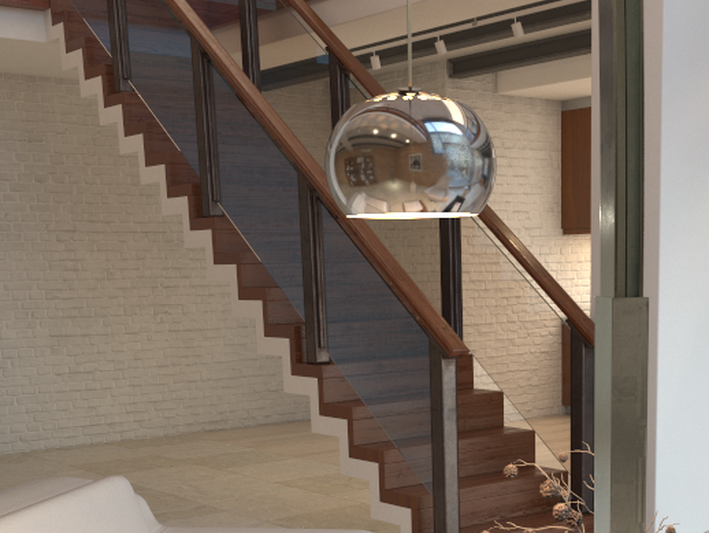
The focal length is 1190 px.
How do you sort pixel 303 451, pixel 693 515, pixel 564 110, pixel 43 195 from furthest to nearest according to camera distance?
1. pixel 564 110
2. pixel 43 195
3. pixel 303 451
4. pixel 693 515

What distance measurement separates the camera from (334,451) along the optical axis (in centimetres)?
933

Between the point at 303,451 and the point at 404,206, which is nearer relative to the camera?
the point at 404,206

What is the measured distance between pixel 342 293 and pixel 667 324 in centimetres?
158

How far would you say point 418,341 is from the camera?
5.54 meters

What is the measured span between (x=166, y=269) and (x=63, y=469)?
2306mm

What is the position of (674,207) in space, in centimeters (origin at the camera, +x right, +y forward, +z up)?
(148, 563, 28)

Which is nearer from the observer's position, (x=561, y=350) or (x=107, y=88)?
(x=561, y=350)

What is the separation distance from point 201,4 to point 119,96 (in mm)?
1350

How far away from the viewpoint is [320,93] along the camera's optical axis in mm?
7730

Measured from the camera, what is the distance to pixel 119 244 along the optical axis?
10.4 m

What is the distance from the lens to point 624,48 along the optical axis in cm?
51

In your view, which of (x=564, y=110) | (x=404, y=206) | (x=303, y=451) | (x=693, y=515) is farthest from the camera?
(x=564, y=110)

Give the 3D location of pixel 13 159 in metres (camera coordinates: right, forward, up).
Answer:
(-2.59, 9.94, 0.75)

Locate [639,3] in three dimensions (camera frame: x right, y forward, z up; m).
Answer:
(0.11, 0.48, 0.10)

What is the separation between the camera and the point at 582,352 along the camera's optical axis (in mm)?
5858

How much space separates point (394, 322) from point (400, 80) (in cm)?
553

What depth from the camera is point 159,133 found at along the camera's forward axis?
760cm

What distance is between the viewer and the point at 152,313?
10.5 metres

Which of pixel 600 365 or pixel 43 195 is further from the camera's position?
pixel 43 195

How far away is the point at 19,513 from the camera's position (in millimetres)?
3365

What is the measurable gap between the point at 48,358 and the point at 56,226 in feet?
3.39

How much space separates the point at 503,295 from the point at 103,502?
3121 mm
